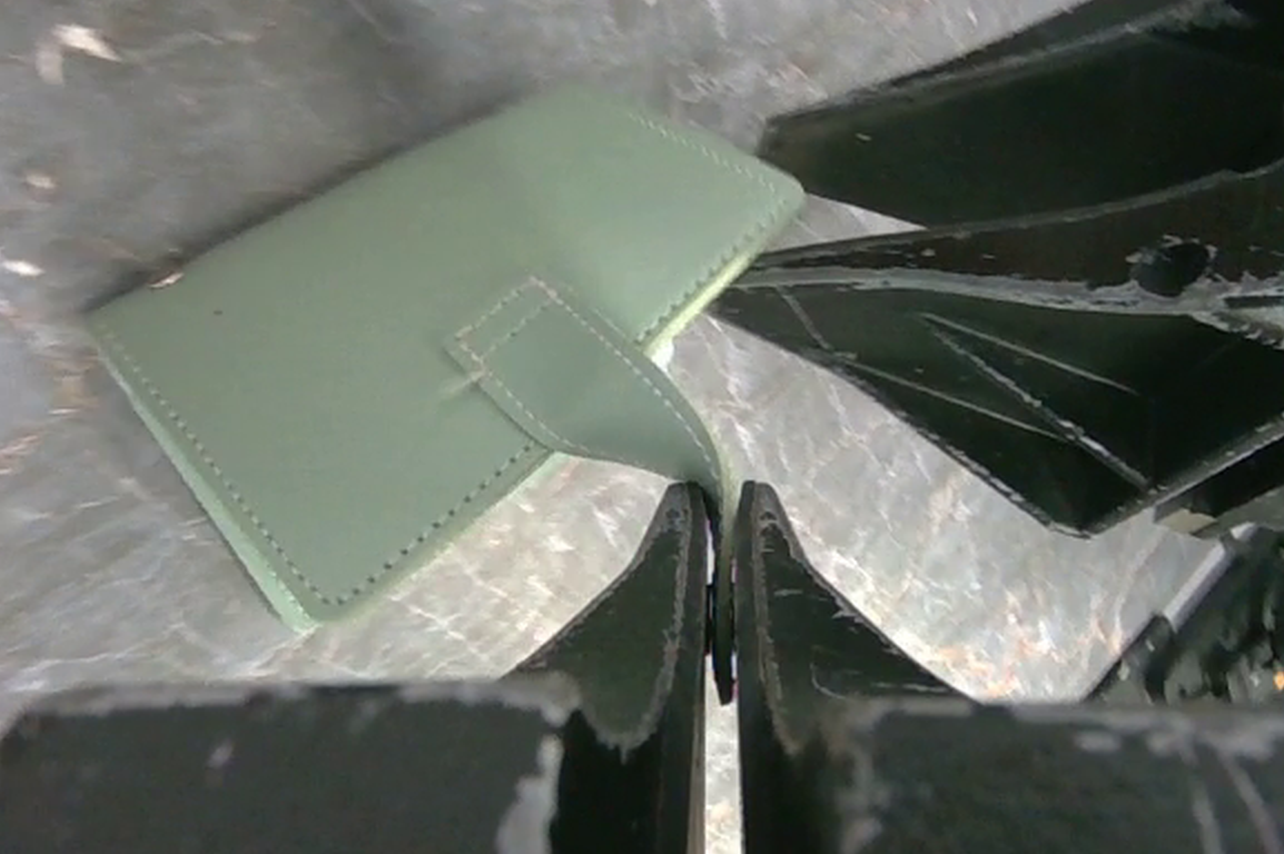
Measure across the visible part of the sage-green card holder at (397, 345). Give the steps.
Real span ≈ 9.8 cm
Opposite edges: (192, 489), (764, 243)
Span in pixels = √((764 - 192)² + (489 - 243)²) = 623 px
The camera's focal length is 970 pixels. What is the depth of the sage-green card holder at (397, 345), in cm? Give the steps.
Depth = focal length × real span / span in pixels = 970 × 9.8 / 623 = 15.3 cm
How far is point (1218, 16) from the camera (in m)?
0.141
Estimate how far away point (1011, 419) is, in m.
0.167
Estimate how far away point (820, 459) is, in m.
0.286
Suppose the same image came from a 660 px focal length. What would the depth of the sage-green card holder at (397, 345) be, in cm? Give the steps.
Depth = focal length × real span / span in pixels = 660 × 9.8 / 623 = 10.4 cm
